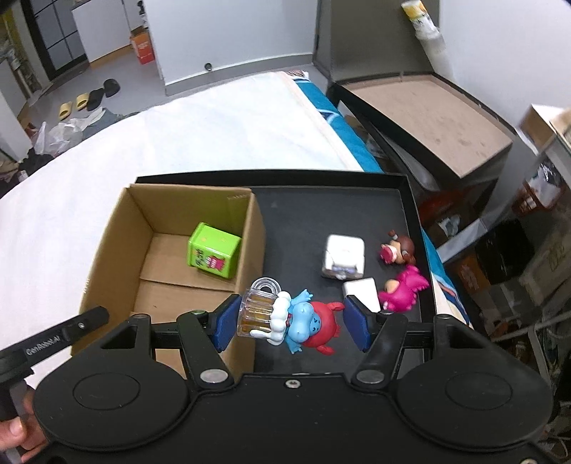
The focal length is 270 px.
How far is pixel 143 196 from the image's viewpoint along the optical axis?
27.8 cm

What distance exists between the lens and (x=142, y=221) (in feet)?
0.99

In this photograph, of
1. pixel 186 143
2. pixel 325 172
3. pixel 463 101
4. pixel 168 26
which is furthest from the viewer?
pixel 168 26

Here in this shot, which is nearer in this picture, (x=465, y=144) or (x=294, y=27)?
(x=465, y=144)

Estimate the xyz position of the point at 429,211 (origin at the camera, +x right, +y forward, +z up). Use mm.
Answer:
(343, 606, 63)

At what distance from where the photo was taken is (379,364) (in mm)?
61

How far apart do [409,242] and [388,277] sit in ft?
0.17

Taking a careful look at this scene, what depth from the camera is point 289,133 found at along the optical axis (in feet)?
1.44

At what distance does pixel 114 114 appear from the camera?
119.2cm

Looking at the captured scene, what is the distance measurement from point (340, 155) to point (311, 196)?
9.8 centimetres

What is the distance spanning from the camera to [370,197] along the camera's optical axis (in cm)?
37.7

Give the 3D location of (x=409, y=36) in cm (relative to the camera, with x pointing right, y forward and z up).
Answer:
(34.4, 56.5, 59.1)

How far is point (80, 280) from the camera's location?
30.9 centimetres

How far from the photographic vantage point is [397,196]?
37.8 cm

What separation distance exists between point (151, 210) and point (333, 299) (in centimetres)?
25.1

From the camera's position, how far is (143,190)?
0.27 meters

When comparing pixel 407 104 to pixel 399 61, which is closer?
pixel 407 104

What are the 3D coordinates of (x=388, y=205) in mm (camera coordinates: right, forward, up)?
(138, 370, 45)

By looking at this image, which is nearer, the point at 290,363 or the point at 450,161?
the point at 290,363

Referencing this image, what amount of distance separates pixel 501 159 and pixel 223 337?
646mm

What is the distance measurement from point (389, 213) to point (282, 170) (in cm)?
16.3

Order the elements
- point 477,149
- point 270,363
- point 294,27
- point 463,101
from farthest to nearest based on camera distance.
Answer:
1. point 294,27
2. point 463,101
3. point 477,149
4. point 270,363

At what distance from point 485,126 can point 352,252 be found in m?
0.60
